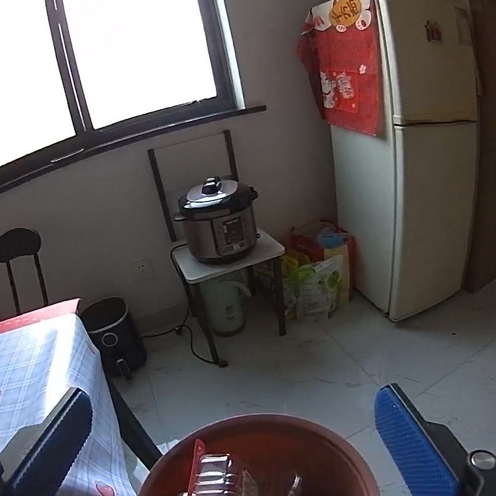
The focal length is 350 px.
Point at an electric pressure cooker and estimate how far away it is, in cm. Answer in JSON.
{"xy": [215, 216], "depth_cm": 117.8}
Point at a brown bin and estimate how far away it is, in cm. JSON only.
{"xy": [339, 483], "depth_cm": 35.7}
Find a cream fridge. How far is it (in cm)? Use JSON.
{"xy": [408, 182], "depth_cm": 109.9}
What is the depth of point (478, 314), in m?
1.381
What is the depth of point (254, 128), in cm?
146.0
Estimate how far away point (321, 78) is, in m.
1.285
